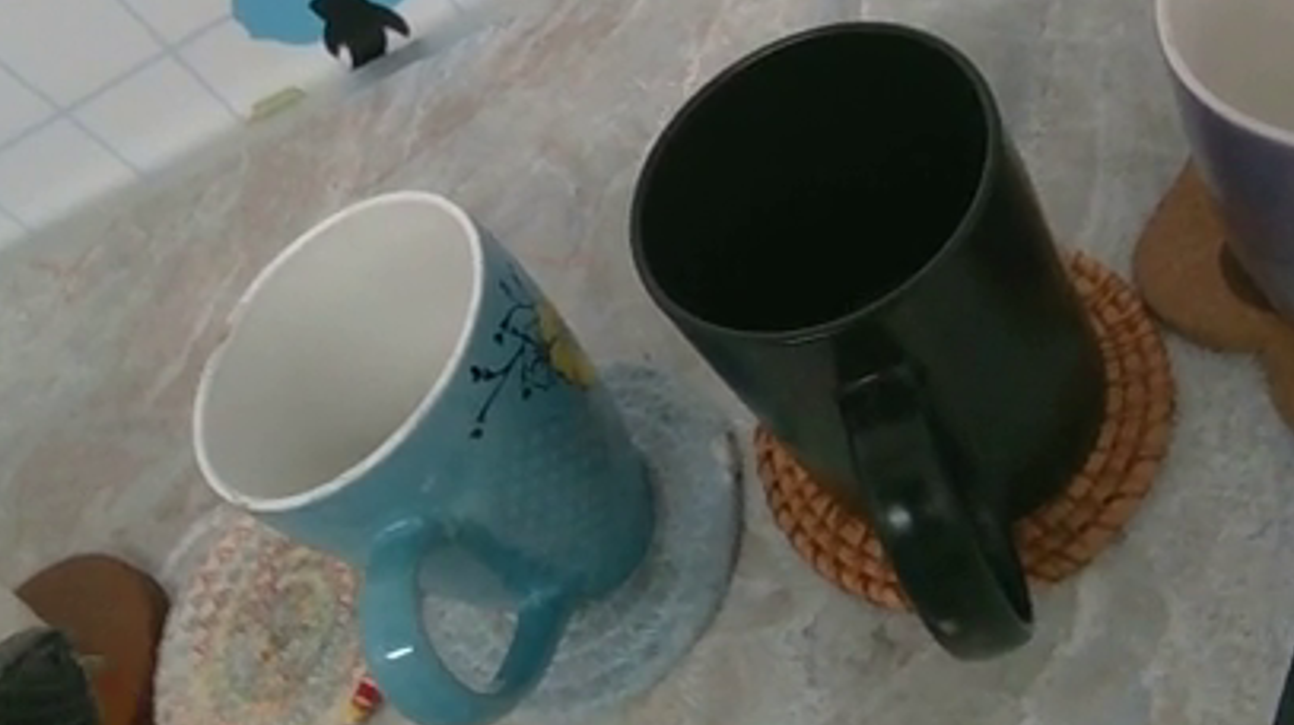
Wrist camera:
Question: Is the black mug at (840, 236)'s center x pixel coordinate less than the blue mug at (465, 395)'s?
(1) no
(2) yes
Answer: (1)

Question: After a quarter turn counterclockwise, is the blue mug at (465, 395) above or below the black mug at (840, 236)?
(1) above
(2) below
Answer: (2)

